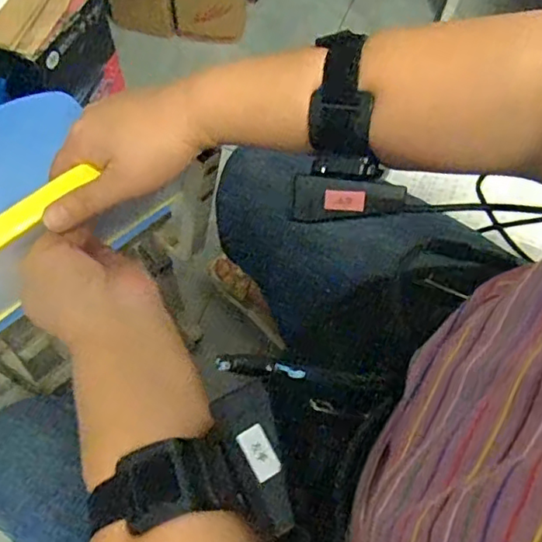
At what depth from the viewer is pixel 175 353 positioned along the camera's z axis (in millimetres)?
324

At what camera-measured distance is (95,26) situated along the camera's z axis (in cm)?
104.0

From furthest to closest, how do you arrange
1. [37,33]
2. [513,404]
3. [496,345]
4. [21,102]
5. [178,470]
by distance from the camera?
1. [37,33]
2. [21,102]
3. [178,470]
4. [496,345]
5. [513,404]

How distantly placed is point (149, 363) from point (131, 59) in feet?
4.470

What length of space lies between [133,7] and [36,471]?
3.988 feet

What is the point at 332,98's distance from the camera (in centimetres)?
32.4

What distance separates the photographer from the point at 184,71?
1509mm

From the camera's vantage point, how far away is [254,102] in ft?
1.098

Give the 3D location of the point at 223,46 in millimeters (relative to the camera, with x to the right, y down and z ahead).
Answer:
(-123, -573, 1452)

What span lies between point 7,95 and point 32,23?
182 mm

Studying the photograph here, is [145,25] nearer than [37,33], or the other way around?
[37,33]

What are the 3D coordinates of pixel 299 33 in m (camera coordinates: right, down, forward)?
(0.079, -0.677, 1.631)

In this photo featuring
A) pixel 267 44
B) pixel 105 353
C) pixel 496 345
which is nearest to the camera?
pixel 496 345

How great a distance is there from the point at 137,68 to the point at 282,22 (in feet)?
1.404

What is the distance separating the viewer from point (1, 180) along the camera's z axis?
2.574 ft

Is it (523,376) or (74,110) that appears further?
(74,110)

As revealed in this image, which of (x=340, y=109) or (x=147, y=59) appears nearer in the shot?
(x=340, y=109)

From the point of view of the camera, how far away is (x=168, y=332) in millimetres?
332

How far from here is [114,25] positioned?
1.436 metres

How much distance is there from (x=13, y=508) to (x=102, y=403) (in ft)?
0.844

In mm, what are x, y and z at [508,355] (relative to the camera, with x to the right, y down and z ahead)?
(94, 34, 232)

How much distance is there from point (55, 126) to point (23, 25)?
0.797 feet

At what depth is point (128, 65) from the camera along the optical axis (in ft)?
4.922
